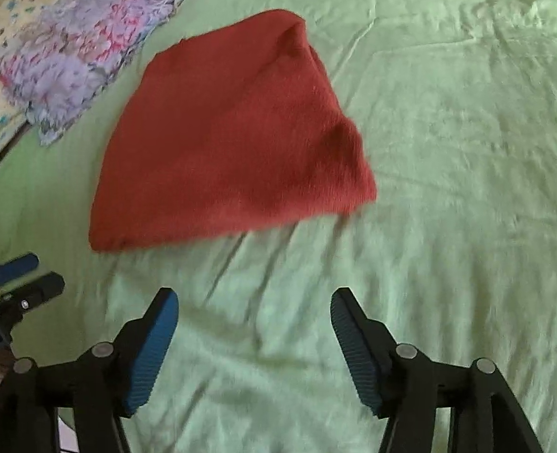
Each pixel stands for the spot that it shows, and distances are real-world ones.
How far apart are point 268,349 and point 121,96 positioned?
452mm

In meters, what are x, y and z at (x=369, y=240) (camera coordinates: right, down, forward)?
(0.059, 0.009, 0.183)

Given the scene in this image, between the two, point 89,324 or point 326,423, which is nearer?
point 326,423

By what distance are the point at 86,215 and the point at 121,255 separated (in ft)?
0.334

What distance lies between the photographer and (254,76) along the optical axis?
23.0cm

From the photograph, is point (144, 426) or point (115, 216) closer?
point (144, 426)

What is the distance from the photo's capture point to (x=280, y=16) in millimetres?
276

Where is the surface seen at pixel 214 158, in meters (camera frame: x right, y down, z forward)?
(-0.046, -0.048, 0.202)

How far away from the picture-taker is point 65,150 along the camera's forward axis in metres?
0.404

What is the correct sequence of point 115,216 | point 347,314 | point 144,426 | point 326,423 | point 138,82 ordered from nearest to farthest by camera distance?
1. point 347,314
2. point 326,423
3. point 144,426
4. point 115,216
5. point 138,82

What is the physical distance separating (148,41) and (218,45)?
27.6 centimetres

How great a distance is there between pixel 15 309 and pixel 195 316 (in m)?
0.131

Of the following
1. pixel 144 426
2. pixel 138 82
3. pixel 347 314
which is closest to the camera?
pixel 347 314

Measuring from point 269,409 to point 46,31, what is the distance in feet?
2.374

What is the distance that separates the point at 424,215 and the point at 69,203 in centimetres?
40.2

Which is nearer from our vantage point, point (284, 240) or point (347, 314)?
point (347, 314)

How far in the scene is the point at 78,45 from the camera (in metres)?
0.388

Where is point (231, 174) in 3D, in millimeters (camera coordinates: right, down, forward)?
(-31, -35, 194)

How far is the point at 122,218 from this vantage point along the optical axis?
8.25 inches

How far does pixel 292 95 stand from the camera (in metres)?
0.202

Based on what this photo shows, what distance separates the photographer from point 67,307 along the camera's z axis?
9.34 inches

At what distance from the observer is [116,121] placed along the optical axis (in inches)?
14.56

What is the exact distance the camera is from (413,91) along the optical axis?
8.87 inches
